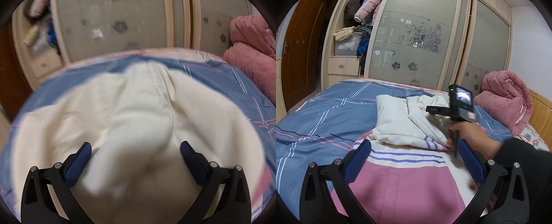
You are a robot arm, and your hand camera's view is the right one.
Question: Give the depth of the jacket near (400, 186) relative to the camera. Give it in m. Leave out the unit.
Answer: 0.17

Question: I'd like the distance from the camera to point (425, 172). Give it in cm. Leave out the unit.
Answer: 21

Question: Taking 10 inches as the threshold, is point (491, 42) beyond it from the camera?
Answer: yep

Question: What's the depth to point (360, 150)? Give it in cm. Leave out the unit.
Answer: 9

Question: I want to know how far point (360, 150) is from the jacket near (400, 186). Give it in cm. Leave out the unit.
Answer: 14

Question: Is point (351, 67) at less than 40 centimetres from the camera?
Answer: nope

